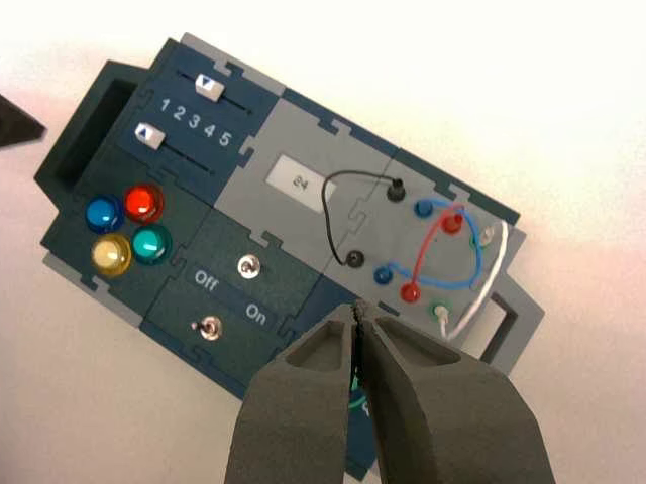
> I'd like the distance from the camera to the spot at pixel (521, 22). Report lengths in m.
Somewhere near 0.398m.
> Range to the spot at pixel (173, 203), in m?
Roughly 0.338m.
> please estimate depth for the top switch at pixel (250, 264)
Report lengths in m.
The depth is 0.323m.
